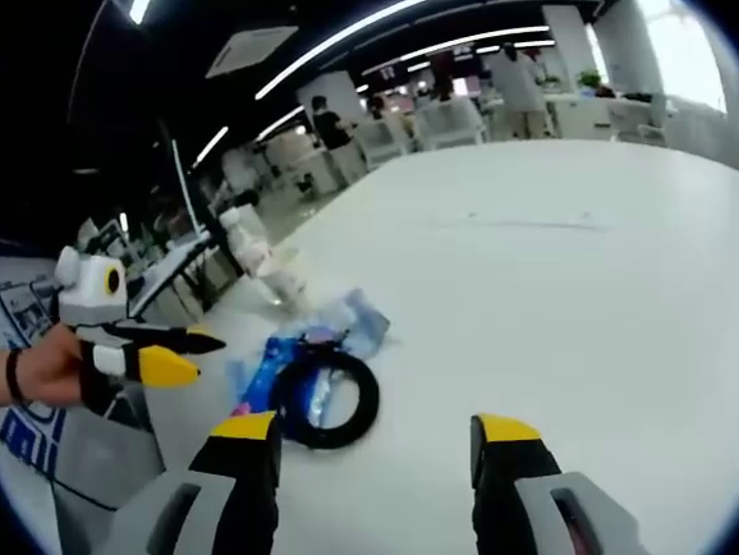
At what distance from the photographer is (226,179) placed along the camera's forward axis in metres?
4.162

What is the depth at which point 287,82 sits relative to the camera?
366.4 cm

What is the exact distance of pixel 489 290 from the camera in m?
0.290

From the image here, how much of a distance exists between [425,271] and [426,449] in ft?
0.778

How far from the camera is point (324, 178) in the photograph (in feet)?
12.192

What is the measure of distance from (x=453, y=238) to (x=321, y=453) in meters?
0.343

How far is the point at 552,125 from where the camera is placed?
77.93 inches

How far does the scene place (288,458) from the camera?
8.30 inches

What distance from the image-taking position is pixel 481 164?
648 mm

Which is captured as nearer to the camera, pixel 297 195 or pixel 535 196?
pixel 535 196

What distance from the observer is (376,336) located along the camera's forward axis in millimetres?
284

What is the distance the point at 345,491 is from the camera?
0.554 ft

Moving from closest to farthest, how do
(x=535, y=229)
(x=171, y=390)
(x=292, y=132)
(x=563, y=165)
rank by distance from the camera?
1. (x=535, y=229)
2. (x=171, y=390)
3. (x=563, y=165)
4. (x=292, y=132)

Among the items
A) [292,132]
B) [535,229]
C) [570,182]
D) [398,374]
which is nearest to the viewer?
[398,374]

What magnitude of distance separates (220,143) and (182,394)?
4997 mm

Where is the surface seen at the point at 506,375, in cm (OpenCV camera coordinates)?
(11.9, 8.3, 20.2)

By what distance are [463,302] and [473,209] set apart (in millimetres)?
242

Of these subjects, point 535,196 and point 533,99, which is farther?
point 533,99

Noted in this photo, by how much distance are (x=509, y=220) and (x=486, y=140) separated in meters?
2.324

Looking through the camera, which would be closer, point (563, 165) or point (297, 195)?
point (563, 165)

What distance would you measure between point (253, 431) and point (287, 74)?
4.988 meters

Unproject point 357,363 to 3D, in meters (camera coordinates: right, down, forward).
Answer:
(-0.012, 0.084, 0.257)

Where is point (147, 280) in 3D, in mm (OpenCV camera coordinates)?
(-617, 1, 572)
